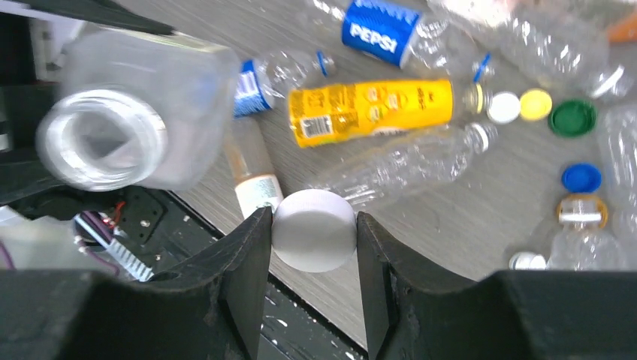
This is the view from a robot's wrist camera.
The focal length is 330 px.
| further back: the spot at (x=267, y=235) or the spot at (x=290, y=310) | the spot at (x=290, y=310) |
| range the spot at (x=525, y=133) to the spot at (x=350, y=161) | 194 mm |
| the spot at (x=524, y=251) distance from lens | 344 mm |
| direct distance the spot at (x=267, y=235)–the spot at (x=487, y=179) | 307 mm |
